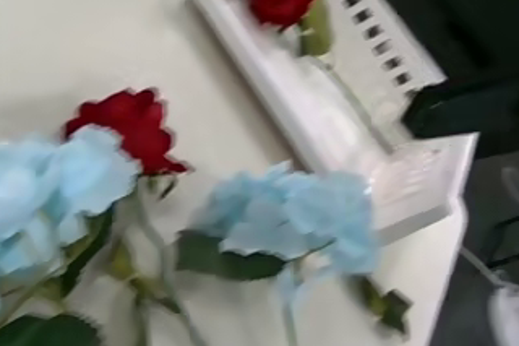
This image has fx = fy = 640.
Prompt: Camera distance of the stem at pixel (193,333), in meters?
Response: Approximately 0.483 m

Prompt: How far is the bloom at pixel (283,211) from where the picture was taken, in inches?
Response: Approximately 18.9 in

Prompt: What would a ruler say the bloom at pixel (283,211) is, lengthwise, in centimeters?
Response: Approximately 13.9 cm

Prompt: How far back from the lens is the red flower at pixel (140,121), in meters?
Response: Approximately 0.455 m

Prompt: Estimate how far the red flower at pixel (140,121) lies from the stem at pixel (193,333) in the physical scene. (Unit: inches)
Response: Approximately 6.6 in

